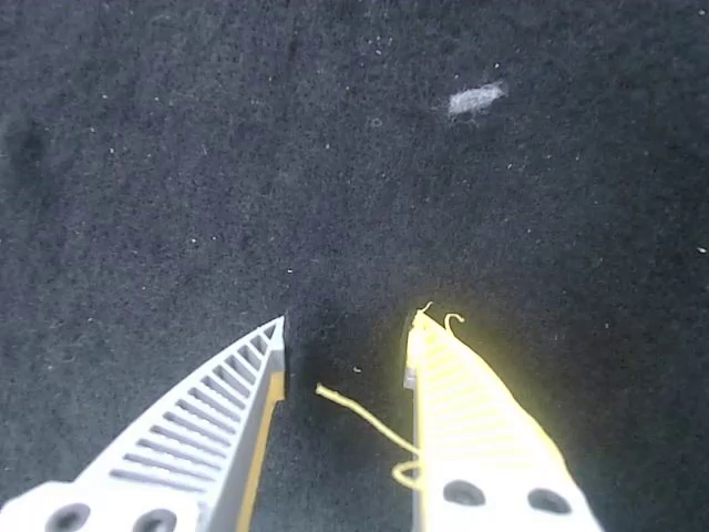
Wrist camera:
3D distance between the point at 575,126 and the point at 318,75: 7cm
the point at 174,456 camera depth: 8cm
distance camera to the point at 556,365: 13cm
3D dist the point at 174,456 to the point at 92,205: 9cm
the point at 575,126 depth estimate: 13cm
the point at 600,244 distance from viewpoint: 13cm
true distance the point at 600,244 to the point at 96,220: 14cm
